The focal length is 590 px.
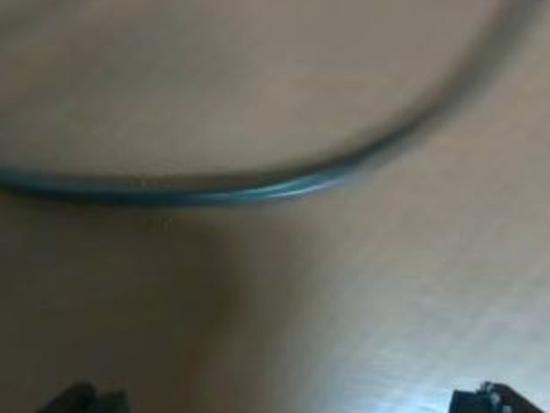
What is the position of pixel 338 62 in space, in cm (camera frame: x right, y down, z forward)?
(1.9, -4.3, 17.6)

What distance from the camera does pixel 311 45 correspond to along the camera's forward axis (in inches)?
6.96

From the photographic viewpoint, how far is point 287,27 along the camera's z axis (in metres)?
0.18

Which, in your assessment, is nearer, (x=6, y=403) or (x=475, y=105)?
(x=6, y=403)

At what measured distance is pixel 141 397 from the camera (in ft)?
0.50

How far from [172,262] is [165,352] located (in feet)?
0.08

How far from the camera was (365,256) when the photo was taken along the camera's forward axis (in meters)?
0.16

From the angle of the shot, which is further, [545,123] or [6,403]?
[545,123]

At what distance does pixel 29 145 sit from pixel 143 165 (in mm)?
32

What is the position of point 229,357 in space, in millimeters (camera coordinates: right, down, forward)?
(-12, 41, 157)

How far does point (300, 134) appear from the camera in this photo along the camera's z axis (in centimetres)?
17.1

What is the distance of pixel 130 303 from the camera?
15.8 centimetres

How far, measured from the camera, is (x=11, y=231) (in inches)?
6.32

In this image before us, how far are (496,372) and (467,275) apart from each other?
0.03 m

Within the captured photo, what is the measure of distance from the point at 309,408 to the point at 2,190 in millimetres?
102

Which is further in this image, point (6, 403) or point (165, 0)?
point (165, 0)

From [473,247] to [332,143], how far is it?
0.05m

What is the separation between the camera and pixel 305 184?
168 millimetres

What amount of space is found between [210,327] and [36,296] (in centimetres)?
4.7

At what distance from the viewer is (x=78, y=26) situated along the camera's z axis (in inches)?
6.85

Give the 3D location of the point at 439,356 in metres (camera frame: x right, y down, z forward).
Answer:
(0.045, 0.041, 0.160)
